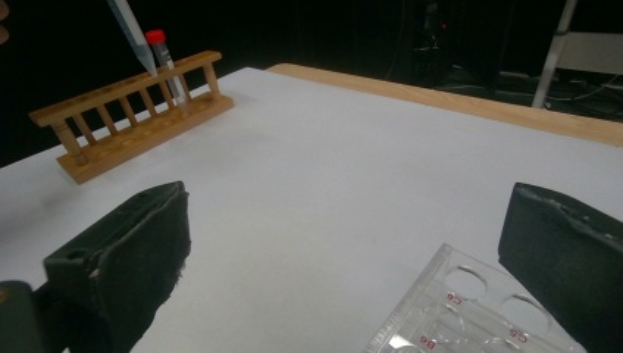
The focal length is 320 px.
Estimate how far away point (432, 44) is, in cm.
178.5
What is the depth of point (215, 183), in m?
0.35
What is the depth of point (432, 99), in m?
0.49
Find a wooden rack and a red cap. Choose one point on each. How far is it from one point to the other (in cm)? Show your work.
Wooden rack: pixel (91, 158), depth ≈ 39.8 cm
Red cap: pixel (155, 36), depth ≈ 39.4 cm
Difference in the image plane ≈ 17.2 cm
Depth difference = 39.8 - 39.4 = 0.4 cm
Total distance = sqrt(difference in the image plane^2 + depth difference^2) = sqrt(17.2^2 + 0.4^2) = 17.2 cm
